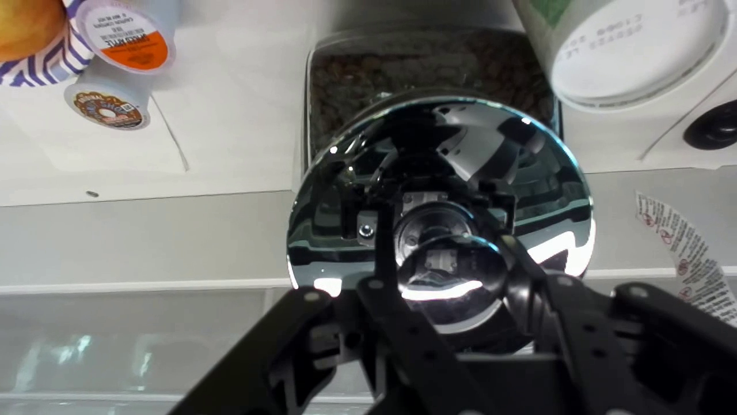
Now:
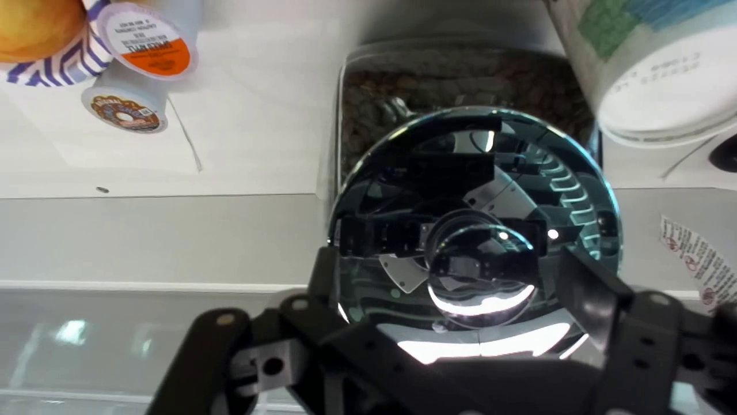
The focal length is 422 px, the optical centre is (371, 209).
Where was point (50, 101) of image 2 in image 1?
[35, 101]
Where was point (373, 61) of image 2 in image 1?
[340, 46]
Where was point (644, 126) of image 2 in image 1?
[598, 92]
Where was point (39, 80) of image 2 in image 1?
[23, 81]
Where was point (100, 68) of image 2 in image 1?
[82, 65]
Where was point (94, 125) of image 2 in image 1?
[79, 125]
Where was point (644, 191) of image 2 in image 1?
[624, 174]
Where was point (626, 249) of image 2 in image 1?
[608, 231]
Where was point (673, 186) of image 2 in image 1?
[652, 168]
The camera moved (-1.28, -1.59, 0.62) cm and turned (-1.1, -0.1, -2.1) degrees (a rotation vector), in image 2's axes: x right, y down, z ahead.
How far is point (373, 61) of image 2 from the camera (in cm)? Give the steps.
In image 1: (340, 46)
Lens distortion: small
With the camera's turn undone = (340, 46) rotated by (1.1, 0.1, 2.1) degrees = (347, 36)
Disparity in x = 347 - 373 = -26 px
Pixels from centre = 347 - 371 = -24 px
Depth = (focal length * move right - pixels from centre * move ahead) / disparity = (422 * (-1.28) - (-24) * 0.62) / (-26) = (-540.16 - (-14.88)) / (-26) = -525.28 / (-26) = 20.2 cm
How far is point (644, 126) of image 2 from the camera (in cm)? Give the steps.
In image 1: (598, 92)
Lens distortion: small
With the camera's turn undone = (598, 92) rotated by (1.1, 0.1, 2.1) degrees = (604, 92)
Disparity in x = 604 - 644 = -40 px
Pixels from centre = 604 - 371 = 233 px
Depth = (focal length * move right - pixels from centre * move ahead) / disparity = (422 * (-1.28) - 233 * 0.62) / (-40) = (-540.16 - 144.46) / (-40) = -684.62 / (-40) = 17.1 cm
